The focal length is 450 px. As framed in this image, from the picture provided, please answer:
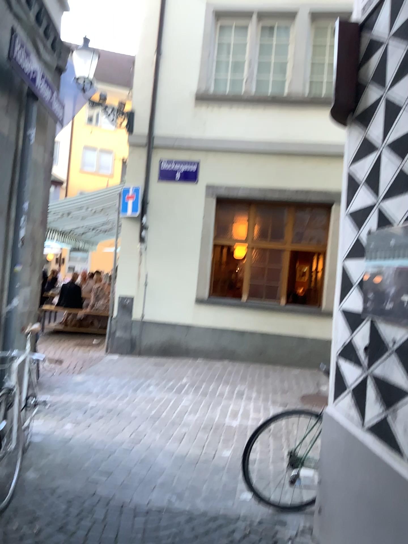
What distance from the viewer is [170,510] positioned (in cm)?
274

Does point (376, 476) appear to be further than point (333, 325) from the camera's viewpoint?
No

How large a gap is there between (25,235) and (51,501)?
1810 mm

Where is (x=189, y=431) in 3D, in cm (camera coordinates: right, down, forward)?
(-13, 156, 426)

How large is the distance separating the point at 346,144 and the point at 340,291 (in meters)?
0.84

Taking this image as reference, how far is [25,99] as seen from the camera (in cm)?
330

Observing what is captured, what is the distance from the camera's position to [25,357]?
282cm

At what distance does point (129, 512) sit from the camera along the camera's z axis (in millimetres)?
2660

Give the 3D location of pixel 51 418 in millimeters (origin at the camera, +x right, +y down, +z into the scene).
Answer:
(-1416, 1419, 4207)

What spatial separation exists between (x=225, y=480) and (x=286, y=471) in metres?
0.48

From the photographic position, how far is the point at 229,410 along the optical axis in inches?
191

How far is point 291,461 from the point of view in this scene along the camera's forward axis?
3.23 meters

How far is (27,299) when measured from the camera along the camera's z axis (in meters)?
3.49

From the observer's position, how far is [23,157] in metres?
3.32

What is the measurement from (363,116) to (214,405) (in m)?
3.56

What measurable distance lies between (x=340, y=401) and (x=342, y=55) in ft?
6.35

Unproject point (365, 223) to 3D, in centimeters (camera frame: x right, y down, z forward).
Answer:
(80, -21, 222)

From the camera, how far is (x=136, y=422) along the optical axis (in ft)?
14.3

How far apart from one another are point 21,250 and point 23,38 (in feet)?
4.70
